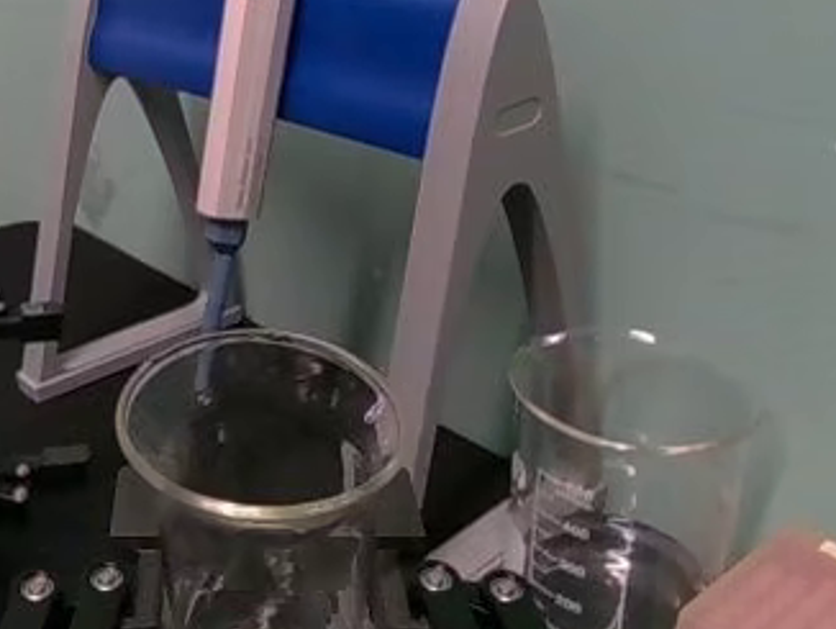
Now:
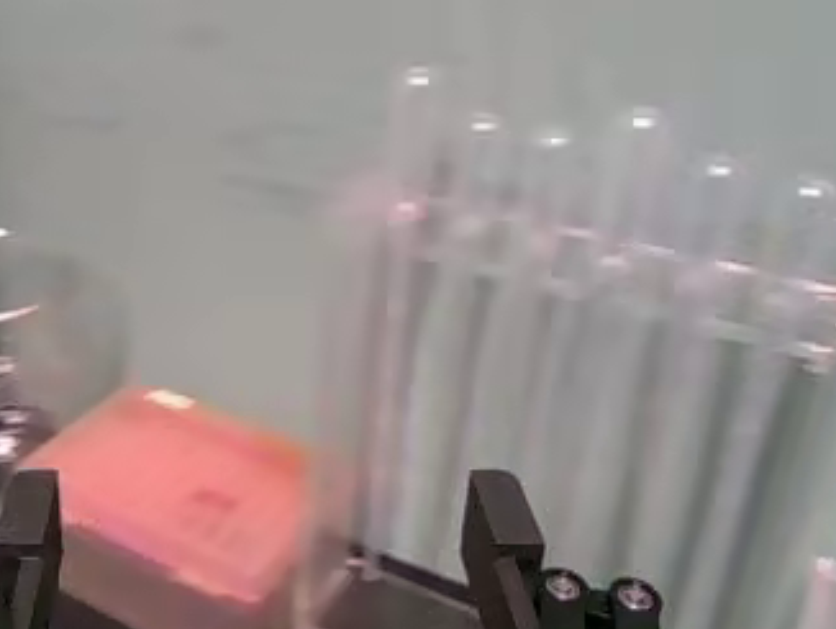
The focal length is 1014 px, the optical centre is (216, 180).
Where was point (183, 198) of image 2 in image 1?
out of view
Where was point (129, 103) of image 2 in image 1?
[817, 210]
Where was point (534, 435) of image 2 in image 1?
out of view
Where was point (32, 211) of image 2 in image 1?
[664, 311]
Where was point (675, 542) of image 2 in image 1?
out of view
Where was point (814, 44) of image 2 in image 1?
out of view
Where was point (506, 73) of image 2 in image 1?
out of view
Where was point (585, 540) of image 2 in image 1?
out of view
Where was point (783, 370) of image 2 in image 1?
out of view
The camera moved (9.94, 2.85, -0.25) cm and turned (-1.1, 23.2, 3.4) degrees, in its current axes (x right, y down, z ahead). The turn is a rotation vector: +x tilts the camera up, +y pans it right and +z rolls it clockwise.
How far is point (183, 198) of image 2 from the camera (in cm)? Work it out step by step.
Same point in image 1: out of view, so can't triangulate
Depth by eye ≈ 45.0 cm
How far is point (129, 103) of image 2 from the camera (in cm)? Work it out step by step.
Same point in image 1: (817, 210)
Lens distortion: small
Corrected for the turn = (817, 210) rotated by (1.1, -23.2, -3.4) degrees = (349, 168)
Parallax in x = 349 - 129 = 220 px
Pixels from centre = 349 - 216 = 133 px
Depth = (focal length · move right - pixels from centre · move ahead) / parallax = (1014 · 9.94 - 133 · (-0.25)) / 220 = (10079.16 - (-33.25)) / 220 = 10112.41 / 220 = 46.0 cm
